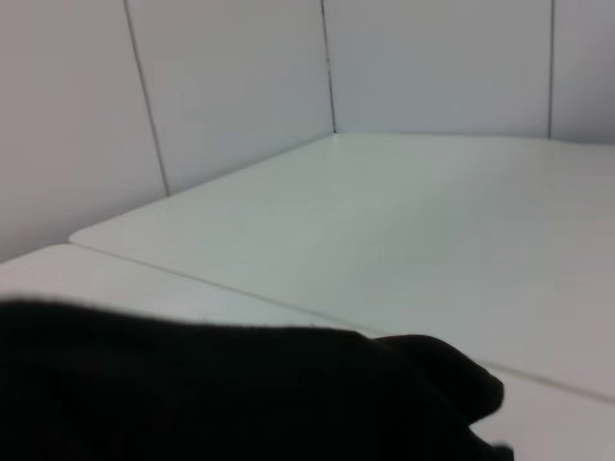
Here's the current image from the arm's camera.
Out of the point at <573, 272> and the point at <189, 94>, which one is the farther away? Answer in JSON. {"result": "point at <189, 94>"}
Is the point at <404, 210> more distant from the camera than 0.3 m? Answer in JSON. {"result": true}
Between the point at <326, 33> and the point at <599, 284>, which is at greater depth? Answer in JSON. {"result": "point at <326, 33>"}
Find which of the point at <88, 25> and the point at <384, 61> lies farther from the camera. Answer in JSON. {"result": "point at <384, 61>"}
